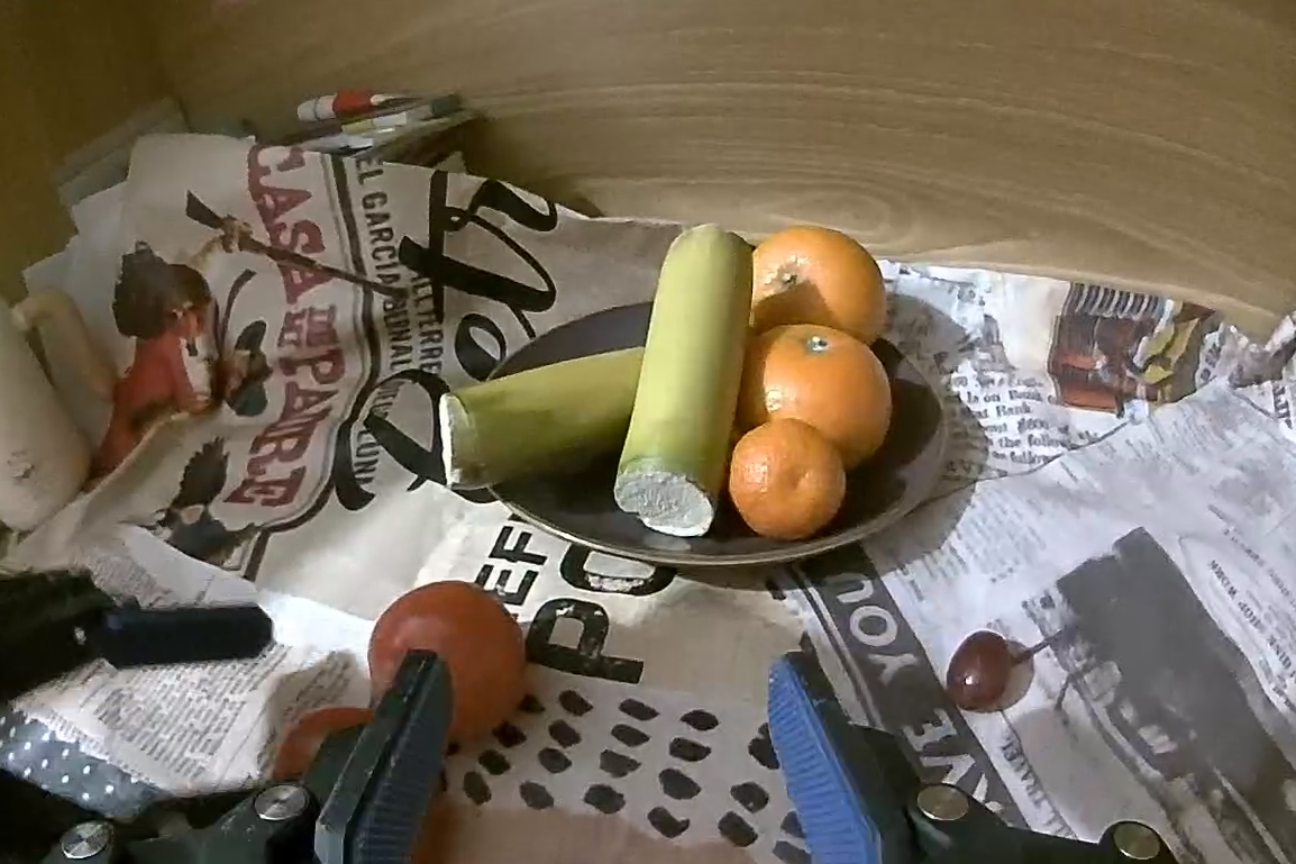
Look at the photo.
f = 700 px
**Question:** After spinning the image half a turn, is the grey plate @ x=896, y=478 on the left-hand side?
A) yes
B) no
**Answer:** A) yes

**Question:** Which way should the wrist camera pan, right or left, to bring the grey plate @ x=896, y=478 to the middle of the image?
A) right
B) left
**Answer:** A) right

